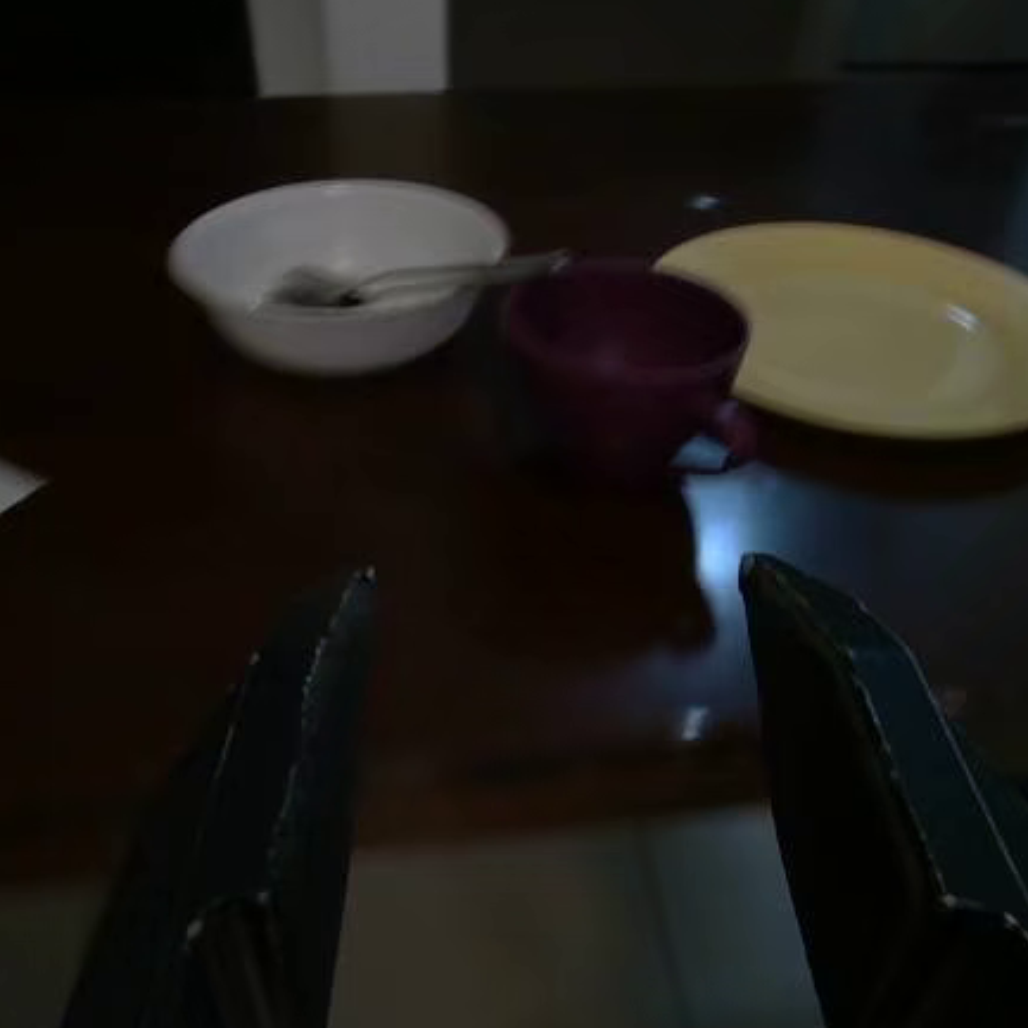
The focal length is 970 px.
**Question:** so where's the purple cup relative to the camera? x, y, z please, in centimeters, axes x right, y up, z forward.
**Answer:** (6.1, 5.1, 40.2)

